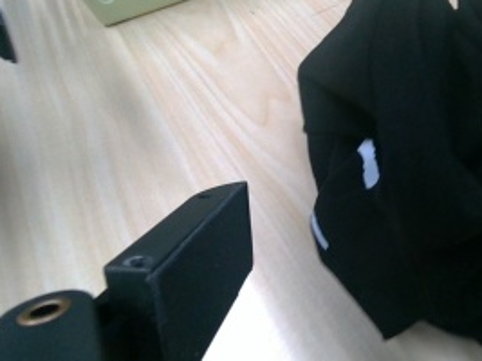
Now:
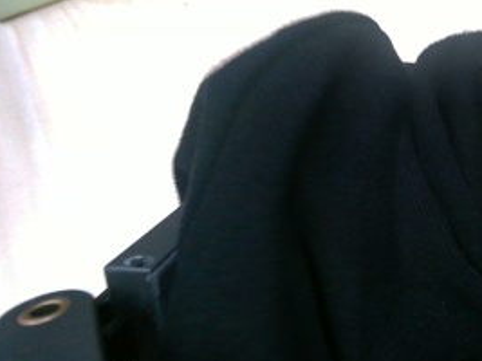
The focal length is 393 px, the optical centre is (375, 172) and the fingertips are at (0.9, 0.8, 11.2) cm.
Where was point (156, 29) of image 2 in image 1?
[231, 29]
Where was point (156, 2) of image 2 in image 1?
[228, 12]
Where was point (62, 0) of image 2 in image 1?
[155, 11]
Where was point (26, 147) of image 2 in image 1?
[135, 117]
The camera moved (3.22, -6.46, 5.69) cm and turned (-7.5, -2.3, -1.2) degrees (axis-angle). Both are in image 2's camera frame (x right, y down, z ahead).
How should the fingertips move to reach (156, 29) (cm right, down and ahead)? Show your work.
Same point in image 1: (231, 29)
Lens distortion: small
Without the rotation = (231, 29) rotated by (7.5, 2.3, 1.2) degrees = (244, -33)
Disparity in x = 244 − 156 = 88 px
Pixels from centre = 244 − 375 = -131 px
Depth = (focal length × move right − pixels from centre × move ahead) / disparity = (393 × 3.22 − (-131) × 5.69) / 88 = (1265.46 − (-745.39)) / 88 = 2010.85 / 88 = 22.9 cm
Right of the camera ≈ -12.9 cm
Down from the camera ≈ -8.4 cm
From the fingertips = (right, down, depth) − fingertips = (-12.9, -8.4, 22.9) − (0.9, 0.8, 11.2) = (-13.8, -9.2, 11.7) cm
Between the fingers? no
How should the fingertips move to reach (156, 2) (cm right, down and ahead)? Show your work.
Same point in image 1: (228, 12)
Lens distortion: small
Without the rotation = (228, 12) rotated by (7.5, 2.3, 1.2) degrees = (241, -52)
Disparity in x = 241 − 156 = 85 px
Pixels from centre = 241 − 375 = -134 px
Depth = (focal length × move right − pixels from centre × move ahead) / disparity = (393 × 3.22 − (-134) × 5.69) / 85 = (1265.46 − (-762.46)) / 85 = 2027.92 / 85 = 23.9 cm
Right of the camera ≈ -13.5 cm
Down from the camera ≈ -10.5 cm
From the fingertips = (right, down, depth) − fingertips = (-13.5, -10.5, 23.9) − (0.9, 0.8, 11.2) = (-14.4, -11.3, 12.7) cm
Between the fingers? no
